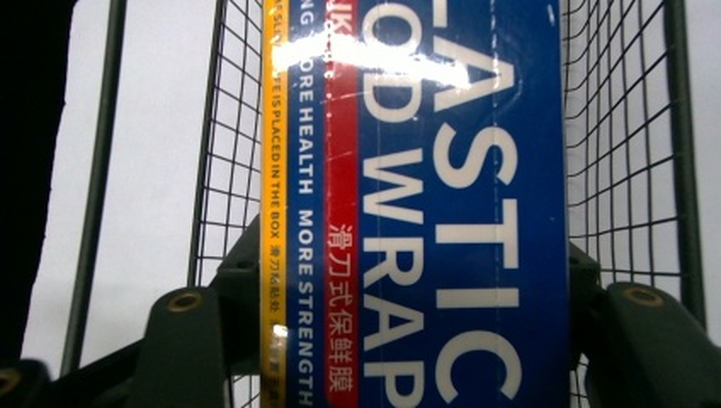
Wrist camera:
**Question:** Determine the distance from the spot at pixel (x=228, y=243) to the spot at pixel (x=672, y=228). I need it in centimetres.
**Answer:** ~21.9 cm

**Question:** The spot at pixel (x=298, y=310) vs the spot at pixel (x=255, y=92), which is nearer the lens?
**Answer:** The spot at pixel (x=298, y=310)

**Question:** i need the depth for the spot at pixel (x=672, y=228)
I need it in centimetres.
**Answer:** ~15.0 cm

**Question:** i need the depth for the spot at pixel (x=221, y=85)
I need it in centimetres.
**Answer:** ~23.8 cm

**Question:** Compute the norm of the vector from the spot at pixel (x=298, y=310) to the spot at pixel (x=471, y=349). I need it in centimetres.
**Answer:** ~2.6 cm

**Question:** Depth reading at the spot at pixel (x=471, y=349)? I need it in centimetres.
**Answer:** ~5.3 cm

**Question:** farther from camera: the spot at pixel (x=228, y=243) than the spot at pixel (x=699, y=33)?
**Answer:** Yes

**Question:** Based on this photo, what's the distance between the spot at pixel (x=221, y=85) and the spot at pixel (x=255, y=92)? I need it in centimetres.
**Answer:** ~2.7 cm

